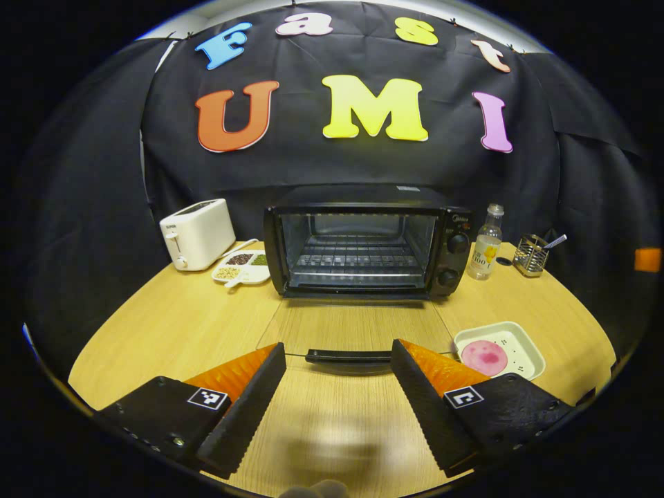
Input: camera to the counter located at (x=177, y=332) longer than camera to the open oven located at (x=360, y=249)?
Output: No
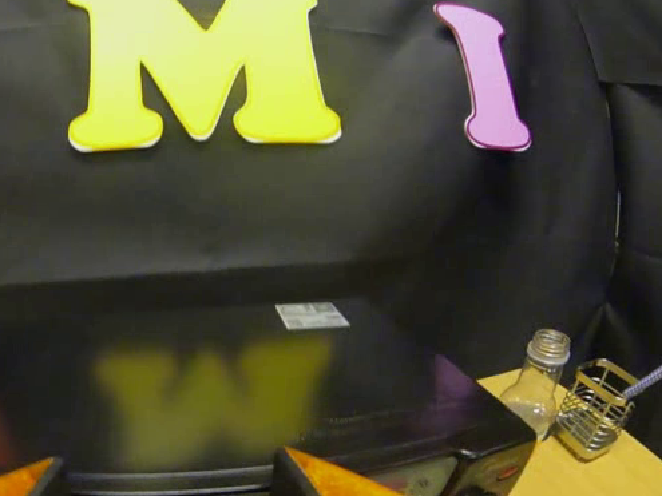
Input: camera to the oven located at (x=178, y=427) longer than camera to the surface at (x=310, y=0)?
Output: No
